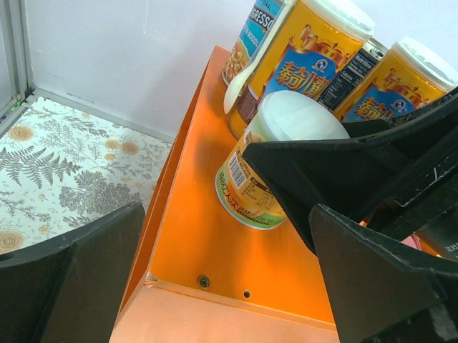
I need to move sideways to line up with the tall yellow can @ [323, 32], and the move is 3 inches to the right.
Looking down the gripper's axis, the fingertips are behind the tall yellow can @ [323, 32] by 5 inches.
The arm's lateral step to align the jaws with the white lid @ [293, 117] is 2 inches to the right.
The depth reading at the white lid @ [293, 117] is 7 inches.
